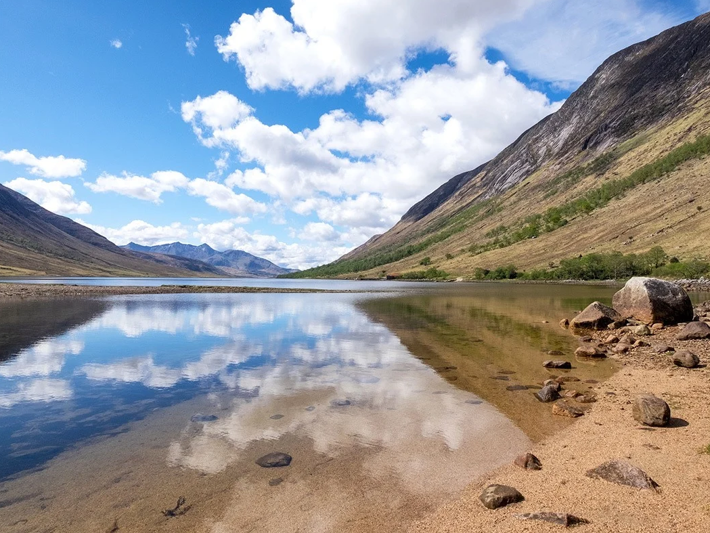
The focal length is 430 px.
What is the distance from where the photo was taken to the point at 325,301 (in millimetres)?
76946

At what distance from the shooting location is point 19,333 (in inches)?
1388

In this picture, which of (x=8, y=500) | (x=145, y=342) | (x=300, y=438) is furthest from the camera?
(x=145, y=342)

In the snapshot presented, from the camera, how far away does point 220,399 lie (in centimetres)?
1675

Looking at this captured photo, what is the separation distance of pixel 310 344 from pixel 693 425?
22.1m

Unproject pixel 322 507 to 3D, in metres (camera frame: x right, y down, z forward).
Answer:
(-0.64, 4.93, 8.70)

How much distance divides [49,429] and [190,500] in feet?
25.9

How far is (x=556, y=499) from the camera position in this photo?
27.4 feet

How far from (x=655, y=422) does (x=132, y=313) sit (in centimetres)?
5485

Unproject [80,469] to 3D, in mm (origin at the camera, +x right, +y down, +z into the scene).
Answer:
(-6818, 5090, 10972)

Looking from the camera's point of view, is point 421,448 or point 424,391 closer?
point 421,448

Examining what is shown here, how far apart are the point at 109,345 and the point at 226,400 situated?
17945 mm

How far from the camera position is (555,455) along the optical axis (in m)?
10.6

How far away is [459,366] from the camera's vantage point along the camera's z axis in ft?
71.2

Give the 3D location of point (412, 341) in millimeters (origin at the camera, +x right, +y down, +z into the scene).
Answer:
(4162, 5413, 30267)

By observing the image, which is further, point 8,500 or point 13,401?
point 13,401

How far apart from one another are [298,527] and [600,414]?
10444 mm

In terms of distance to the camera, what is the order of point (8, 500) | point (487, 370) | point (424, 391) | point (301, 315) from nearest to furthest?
point (8, 500)
point (424, 391)
point (487, 370)
point (301, 315)

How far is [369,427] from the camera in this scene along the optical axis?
13267mm

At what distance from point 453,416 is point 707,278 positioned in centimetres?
8796

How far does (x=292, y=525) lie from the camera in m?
8.11

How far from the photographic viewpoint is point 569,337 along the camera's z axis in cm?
2901
